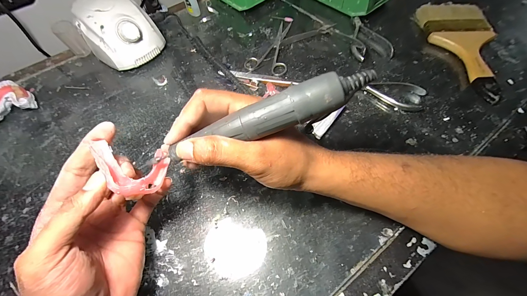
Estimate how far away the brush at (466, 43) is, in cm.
36.7
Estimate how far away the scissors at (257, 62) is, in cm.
41.0
